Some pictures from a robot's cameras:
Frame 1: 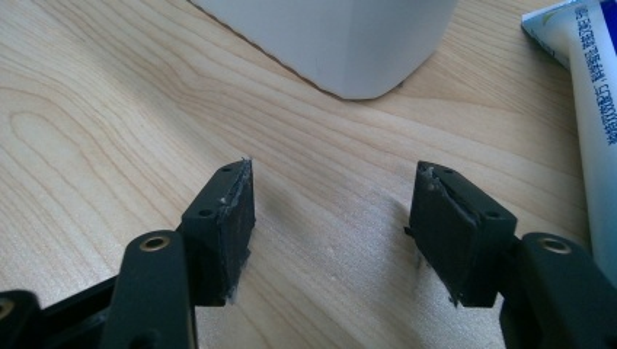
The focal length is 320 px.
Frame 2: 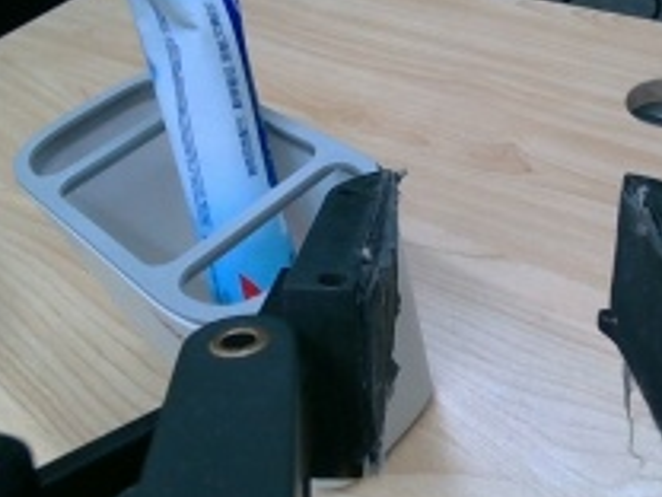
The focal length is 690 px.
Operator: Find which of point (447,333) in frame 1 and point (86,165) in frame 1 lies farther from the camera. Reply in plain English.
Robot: Between point (447,333) in frame 1 and point (86,165) in frame 1, the greater distance from the camera belongs to point (86,165) in frame 1.
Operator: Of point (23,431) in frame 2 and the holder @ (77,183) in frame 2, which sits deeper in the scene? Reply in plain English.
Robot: From the camera's viewpoint, the farther of point (23,431) in frame 2 and the holder @ (77,183) in frame 2 is point (23,431) in frame 2.
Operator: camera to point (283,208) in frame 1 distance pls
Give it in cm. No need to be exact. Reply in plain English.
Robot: The camera is separated from point (283,208) in frame 1 by 11 cm.
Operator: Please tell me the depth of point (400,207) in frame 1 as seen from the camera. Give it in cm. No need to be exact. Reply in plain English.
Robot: The camera's distance to point (400,207) in frame 1 comes out to 11 cm.
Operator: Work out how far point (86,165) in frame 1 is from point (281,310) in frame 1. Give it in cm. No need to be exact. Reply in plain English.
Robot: The estimated distance from point (281,310) in frame 1 to point (86,165) in frame 1 is 9 cm.
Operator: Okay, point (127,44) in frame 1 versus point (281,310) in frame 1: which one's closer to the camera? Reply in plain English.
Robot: Depth-wise, of point (127,44) in frame 1 and point (281,310) in frame 1, the nearer is point (281,310) in frame 1.
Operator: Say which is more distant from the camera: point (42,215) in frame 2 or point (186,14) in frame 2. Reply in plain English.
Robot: From the camera's viewpoint, the farther of point (42,215) in frame 2 and point (186,14) in frame 2 is point (42,215) in frame 2.
